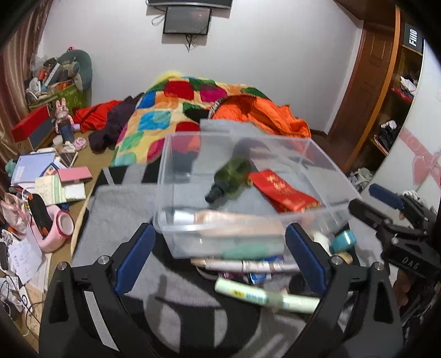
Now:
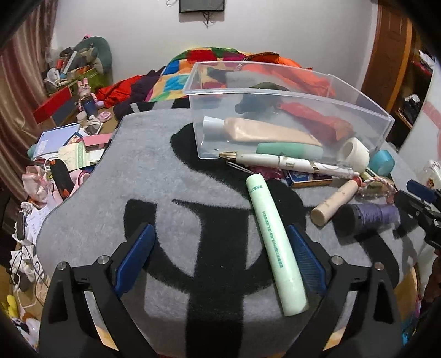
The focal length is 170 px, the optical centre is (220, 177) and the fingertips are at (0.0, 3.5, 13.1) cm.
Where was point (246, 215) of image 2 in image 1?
[213, 312]
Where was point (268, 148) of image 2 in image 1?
[233, 254]
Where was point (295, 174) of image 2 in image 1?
[256, 275]
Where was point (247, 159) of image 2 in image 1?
[215, 267]
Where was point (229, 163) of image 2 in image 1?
[200, 271]
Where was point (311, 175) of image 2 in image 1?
[269, 274]
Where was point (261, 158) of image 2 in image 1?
[227, 267]
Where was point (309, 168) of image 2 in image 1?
[268, 271]
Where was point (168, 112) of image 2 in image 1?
[139, 191]
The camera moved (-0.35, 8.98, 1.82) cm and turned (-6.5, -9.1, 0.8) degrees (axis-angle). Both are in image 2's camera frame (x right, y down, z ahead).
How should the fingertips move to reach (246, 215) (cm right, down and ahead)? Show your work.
Same point in image 1: (213, 312)
Lens distortion: too large to triangulate
Depth by eye: about 12.5 cm
Right of the camera = (x - centre x) * depth / focal length = (246 - 220) * 12.5 / 170 = 1.9 cm
Down from the camera = (y - centre y) * depth / focal length = (215 - 177) * 12.5 / 170 = 2.8 cm
Offset = (right, down, depth) - fingertips = (1.9, 2.8, 12.5) - (0.0, 3.5, 13.1) = (1.9, -0.7, -0.6) cm
Between the fingers? yes
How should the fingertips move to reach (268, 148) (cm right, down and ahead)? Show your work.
Same point in image 1: (233, 254)
Lens distortion: too large to triangulate
Depth by eye: about 15.2 cm
Right of the camera: about 4.5 cm
Down from the camera: about -2.8 cm
Offset = (right, down, depth) - fingertips = (4.5, -2.8, 15.2) - (0.0, 3.5, 13.1) = (4.5, -6.3, 2.1) cm
Between the fingers? no
